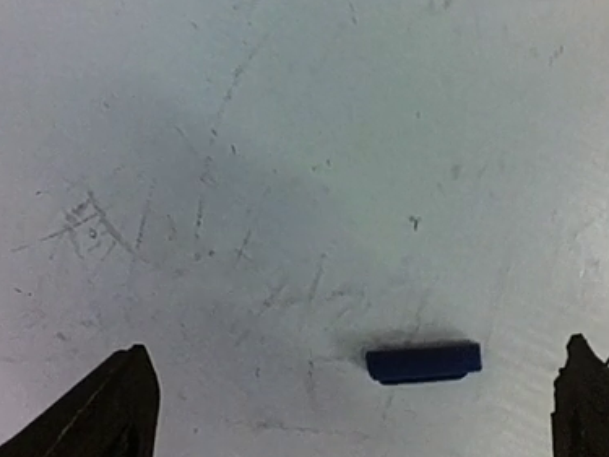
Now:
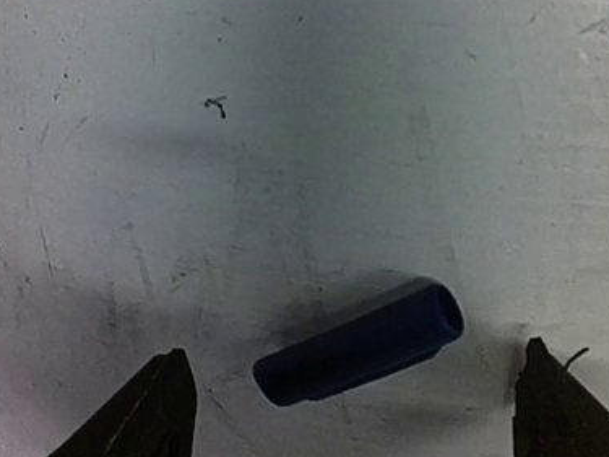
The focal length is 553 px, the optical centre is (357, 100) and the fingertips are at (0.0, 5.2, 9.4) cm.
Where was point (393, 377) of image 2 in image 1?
[429, 385]
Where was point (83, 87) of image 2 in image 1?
[336, 174]
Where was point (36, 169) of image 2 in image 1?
[271, 197]
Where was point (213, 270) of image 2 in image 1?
[363, 298]
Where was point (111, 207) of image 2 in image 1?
[316, 241]
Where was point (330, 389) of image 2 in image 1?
[396, 379]
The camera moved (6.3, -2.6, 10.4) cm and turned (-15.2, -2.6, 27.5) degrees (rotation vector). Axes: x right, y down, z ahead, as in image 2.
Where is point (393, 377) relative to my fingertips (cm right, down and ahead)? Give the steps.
In image 1: (429, 385)
Lens distortion: large, but it has little effect on this depth
With the camera's turn undone = (429, 385) rotated by (15.2, 2.6, -27.5) degrees = (529, 161)
Parallax in y = 161 − 377 = -216 px
Pixels from centre = 161 − 100 = 61 px
Depth = (focal length × move down − pixels from centre × move ahead) / parallax = (553 × (-2.6) − 61 × 10.4) / (-216) = (-1437.8 − 634.4) / (-216) = -2072.2 / (-216) = 9.6 cm
Right of the camera ≈ 0.7 cm
Down from the camera ≈ 5.2 cm
From the fingertips = (right, down, depth) − fingertips = (0.7, 5.2, 9.6) − (0.0, 5.2, 9.4) = (0.7, 0.0, 0.2) cm
If I closed now, would that point be between the fingertips? yes
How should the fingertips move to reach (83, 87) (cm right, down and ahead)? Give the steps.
In image 1: (336, 174)
Lens distortion: large, but it has little effect on this depth
With the camera's turn undone = (336, 174) rotated by (15.2, 2.6, -27.5) degrees = (362, 27)
Parallax in x = 362 − 83 = 279 px
Pixels from centre = 362 − 357 = 5 px
Depth = (focal length × move right − pixels from centre × move ahead) / parallax = (553 × 6.3 − 5 × 10.4) / 279 = (3483.9 − 52) / 279 = 3431.9 / 279 = 12.3 cm
Right of the camera ≈ -6.6 cm
Down from the camera ≈ -0.3 cm
From the fingertips = (right, down, depth) − fingertips = (-6.6, -0.3, 12.3) − (0.0, 5.2, 9.4) = (-6.6, -5.5, 2.9) cm
If I closed now, would that point be between the fingertips? no
